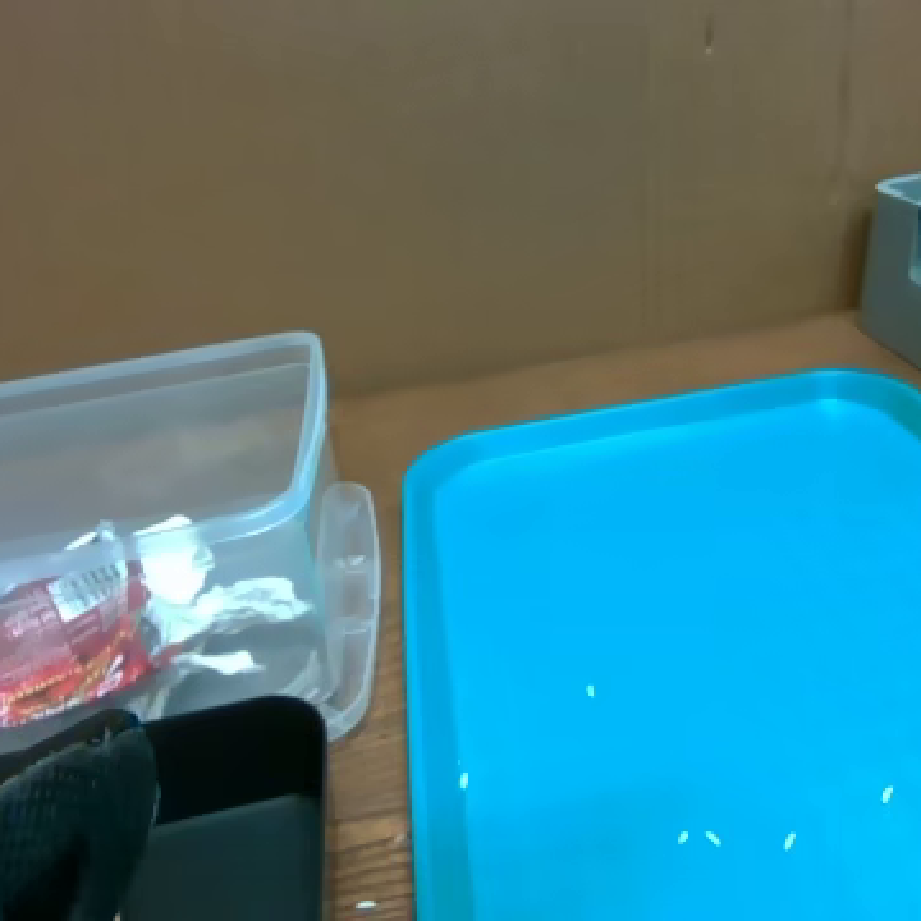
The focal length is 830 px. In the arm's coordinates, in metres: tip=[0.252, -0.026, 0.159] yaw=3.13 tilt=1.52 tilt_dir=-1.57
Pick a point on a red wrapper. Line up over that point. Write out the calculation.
Red wrapper: pixel (57, 648)
Where the gripper would land: below the picture
Offset right in the picture ≈ -0.190 m
Offset up in the picture ≈ 0.160 m
Picture right, in the arm's axes = (cos(yaw), sin(yaw)) = (cos(3.13), sin(3.13)) = (-1.000, 0.012)
Picture up, in the arm's axes = (-sin(yaw), cos(yaw)) = (-0.012, -1.000)
Move = offset right · picture right + offset up · picture up = -0.190 · (-1.000, 0.012) + 0.160 · (-0.012, -1.000) = (0.188, -0.162) m
Goal = tip + move = (0.252, -0.026) + (0.188, -0.162) = (0.440, -0.188) m
Length of the move = √(0.188² + (-0.162)²) = 0.248 m
Lined up before moving (within 0.02 m)? 0.248 ≥ 0.02, so no
